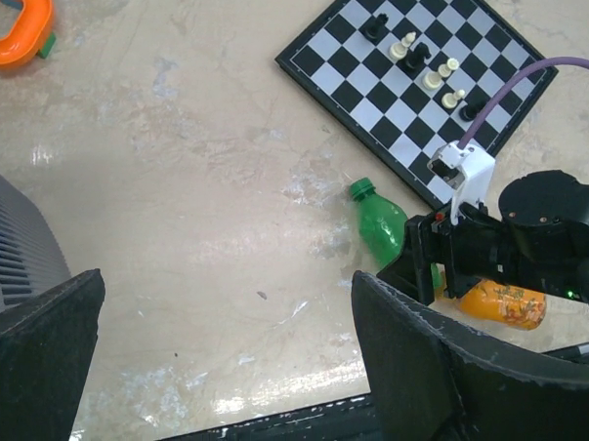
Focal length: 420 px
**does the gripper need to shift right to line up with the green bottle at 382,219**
yes

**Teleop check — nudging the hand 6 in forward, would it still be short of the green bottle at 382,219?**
yes

